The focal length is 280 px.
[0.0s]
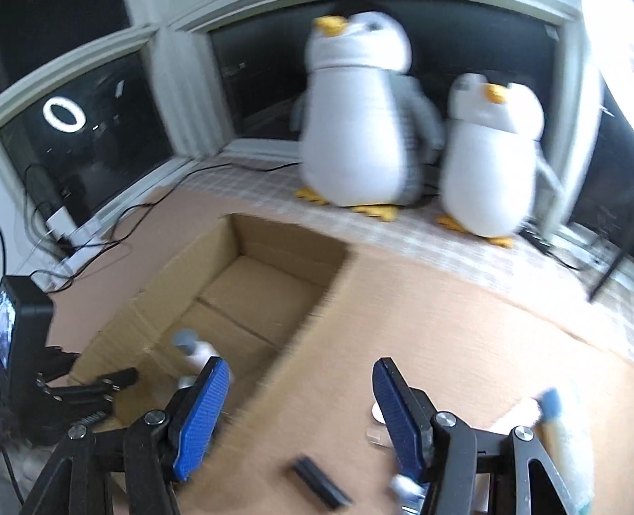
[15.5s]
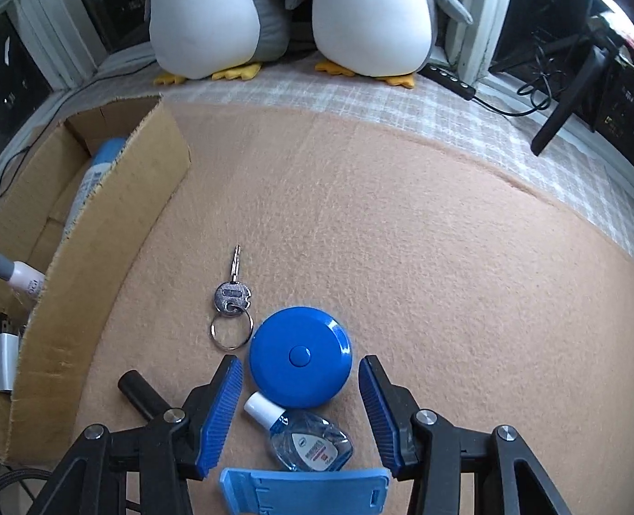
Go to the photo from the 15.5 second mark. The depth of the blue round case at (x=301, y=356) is 12.6 cm.
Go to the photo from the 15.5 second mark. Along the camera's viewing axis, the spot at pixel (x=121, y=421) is 12.0 cm out.
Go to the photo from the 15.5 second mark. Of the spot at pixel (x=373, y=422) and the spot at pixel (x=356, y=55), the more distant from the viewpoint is the spot at pixel (x=356, y=55).
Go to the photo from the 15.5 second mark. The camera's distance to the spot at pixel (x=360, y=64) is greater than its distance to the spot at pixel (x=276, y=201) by 5.2 cm.
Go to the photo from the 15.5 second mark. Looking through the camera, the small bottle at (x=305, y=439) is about 10.6 cm away.
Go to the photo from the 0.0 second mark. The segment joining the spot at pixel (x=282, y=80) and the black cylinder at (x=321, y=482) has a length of 65.1 cm.
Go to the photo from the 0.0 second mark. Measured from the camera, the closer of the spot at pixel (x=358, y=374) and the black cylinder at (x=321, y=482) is the black cylinder at (x=321, y=482).
